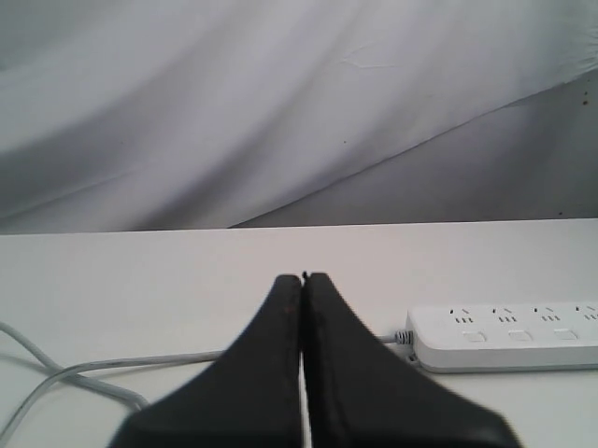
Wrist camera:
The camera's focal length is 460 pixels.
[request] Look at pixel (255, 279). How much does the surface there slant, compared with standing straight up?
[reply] 90°
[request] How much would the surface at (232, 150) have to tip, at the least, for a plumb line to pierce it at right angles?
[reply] 90°
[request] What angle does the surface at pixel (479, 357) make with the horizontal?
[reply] 87°
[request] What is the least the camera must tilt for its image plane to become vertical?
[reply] 24°
